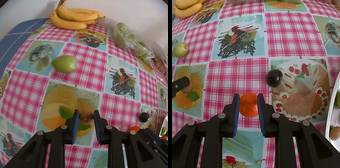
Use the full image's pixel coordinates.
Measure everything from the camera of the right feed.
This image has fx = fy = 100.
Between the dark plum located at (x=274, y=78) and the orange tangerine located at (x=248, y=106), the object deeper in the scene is the dark plum.
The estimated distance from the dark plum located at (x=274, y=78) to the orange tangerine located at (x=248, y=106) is 0.055 m.
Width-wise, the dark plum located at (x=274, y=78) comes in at 0.024 m.
